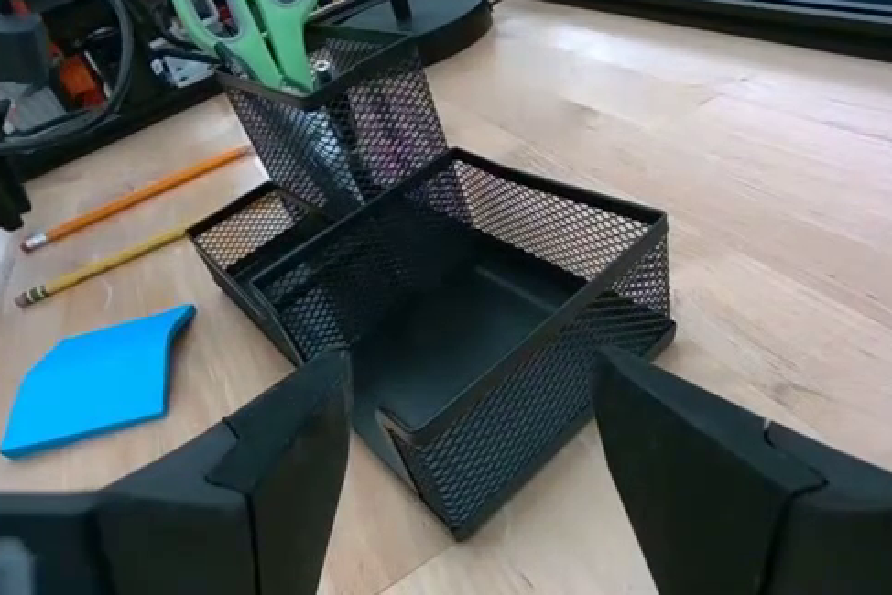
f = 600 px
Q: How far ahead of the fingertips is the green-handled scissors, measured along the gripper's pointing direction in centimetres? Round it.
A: Looks like 20 centimeters.
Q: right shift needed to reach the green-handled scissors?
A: no
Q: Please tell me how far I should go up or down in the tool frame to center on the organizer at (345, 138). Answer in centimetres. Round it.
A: It's 2 centimeters up.
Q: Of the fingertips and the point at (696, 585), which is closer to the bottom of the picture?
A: The point at (696, 585) is nearer the bottom of the picture than the fingertips.
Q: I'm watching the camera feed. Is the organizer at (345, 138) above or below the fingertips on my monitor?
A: The organizer at (345, 138) appears above the fingertips in the picture.
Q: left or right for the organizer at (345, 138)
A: Left, judging by the image.
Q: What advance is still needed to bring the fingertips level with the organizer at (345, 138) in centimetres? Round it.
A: 14 centimeters or so.
